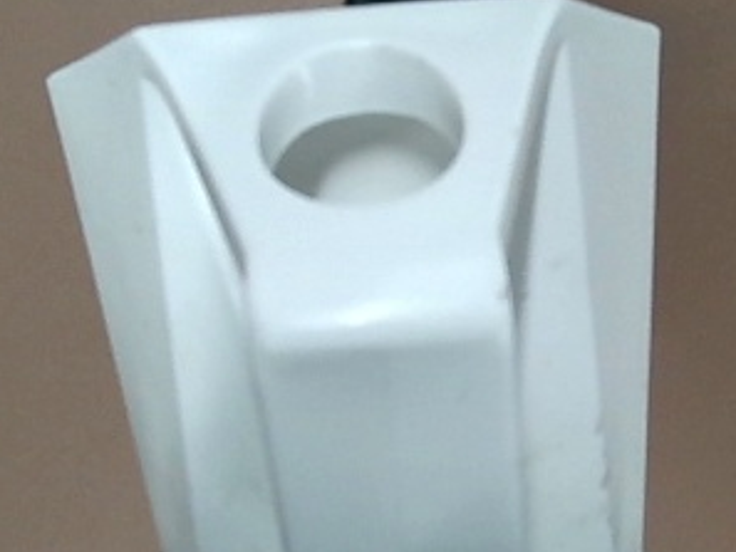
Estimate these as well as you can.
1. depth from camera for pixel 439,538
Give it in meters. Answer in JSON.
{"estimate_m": 0.113}
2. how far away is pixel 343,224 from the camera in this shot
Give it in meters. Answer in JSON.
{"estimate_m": 0.105}
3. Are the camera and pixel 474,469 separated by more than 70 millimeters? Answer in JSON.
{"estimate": true}
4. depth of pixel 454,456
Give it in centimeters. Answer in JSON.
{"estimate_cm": 10.8}
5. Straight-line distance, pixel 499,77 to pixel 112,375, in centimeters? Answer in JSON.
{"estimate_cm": 45.7}
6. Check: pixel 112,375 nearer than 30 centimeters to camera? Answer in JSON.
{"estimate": false}
